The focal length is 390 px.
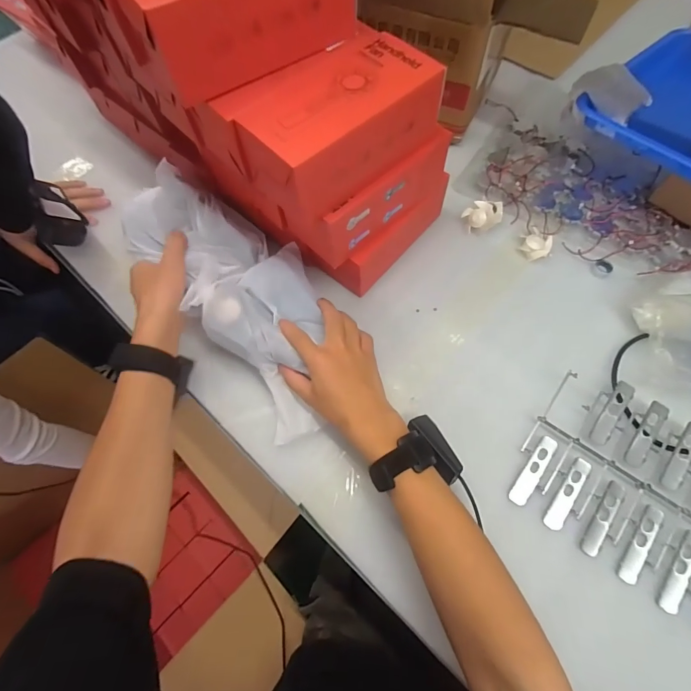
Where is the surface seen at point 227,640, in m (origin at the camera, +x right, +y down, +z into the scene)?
(-0.187, 0.467, 0.633)

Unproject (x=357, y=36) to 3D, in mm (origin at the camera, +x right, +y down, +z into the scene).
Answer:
(12, -303, 376)

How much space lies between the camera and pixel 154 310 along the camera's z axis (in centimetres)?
40.1

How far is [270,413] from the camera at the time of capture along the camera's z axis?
44.9 cm

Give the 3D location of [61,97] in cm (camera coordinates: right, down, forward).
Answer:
(-51.1, -44.7, 70.7)

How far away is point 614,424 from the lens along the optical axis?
411mm

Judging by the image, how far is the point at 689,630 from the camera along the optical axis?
13.72 inches

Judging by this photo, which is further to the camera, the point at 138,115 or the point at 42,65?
the point at 42,65

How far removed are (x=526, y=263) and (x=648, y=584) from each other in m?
0.371

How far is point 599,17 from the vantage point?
2.595 feet

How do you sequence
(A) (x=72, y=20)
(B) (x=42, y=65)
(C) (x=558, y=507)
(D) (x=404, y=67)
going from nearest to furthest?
(D) (x=404, y=67) → (C) (x=558, y=507) → (A) (x=72, y=20) → (B) (x=42, y=65)

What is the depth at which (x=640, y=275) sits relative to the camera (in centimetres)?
48.9

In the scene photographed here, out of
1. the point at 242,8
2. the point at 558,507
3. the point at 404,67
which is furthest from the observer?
the point at 558,507

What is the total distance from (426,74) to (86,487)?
459 millimetres

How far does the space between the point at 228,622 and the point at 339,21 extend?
2.704 ft

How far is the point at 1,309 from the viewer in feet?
2.471

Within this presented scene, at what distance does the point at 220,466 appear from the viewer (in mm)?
715

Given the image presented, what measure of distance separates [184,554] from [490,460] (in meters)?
0.768

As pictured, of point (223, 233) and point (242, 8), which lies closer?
point (242, 8)

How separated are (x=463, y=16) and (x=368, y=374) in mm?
450

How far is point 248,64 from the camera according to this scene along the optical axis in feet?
1.098

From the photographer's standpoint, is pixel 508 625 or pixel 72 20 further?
pixel 72 20

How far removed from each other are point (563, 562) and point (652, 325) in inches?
11.09
